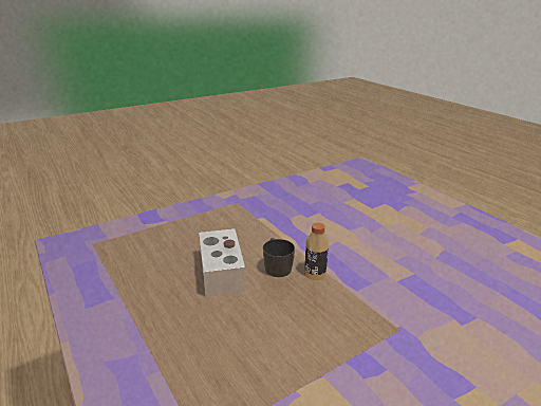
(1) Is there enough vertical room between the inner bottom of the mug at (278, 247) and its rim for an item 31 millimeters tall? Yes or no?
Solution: Yes.
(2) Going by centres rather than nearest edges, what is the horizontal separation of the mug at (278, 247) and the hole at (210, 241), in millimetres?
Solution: 164 millimeters.
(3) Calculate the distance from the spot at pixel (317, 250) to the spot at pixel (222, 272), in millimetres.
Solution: 219 millimeters.
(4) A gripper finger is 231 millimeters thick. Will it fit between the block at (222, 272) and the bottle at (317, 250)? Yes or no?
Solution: No.
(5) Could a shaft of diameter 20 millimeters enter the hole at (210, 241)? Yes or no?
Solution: Yes.
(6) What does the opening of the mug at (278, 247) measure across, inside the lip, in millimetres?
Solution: 74 millimeters.
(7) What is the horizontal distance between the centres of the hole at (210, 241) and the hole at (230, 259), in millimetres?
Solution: 93 millimeters.
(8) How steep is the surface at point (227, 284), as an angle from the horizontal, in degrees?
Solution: 90°.
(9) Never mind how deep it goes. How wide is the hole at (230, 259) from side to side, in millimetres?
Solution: 33 millimeters.
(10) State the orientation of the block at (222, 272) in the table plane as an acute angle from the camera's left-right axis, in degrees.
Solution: 78°.
